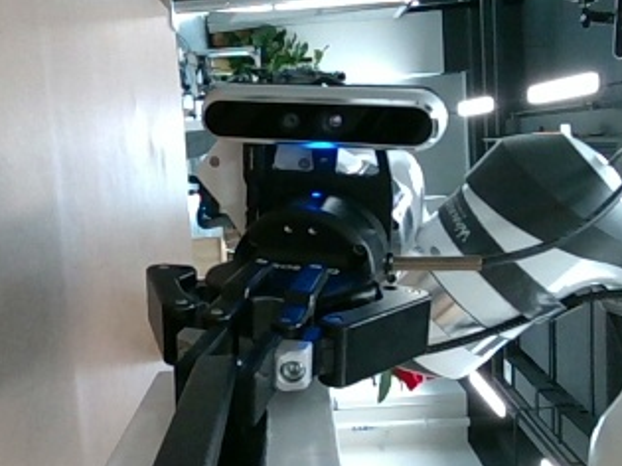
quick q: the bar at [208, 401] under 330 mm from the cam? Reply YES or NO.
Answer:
YES.
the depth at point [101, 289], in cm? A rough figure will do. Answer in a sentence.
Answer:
In camera coordinates, point [101, 289] has a depth of 71 cm.
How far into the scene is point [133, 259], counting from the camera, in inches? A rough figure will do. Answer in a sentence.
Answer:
The distance between the lens and point [133, 259] is 34 in.
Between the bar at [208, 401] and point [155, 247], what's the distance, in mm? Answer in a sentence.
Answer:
distance from the bar at [208, 401] to point [155, 247] is roughly 841 mm
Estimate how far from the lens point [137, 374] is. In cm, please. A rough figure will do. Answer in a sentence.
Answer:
From where the picture was taken, point [137, 374] is about 84 cm away.
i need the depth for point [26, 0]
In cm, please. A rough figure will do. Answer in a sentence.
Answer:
The camera is separated from point [26, 0] by 54 cm.
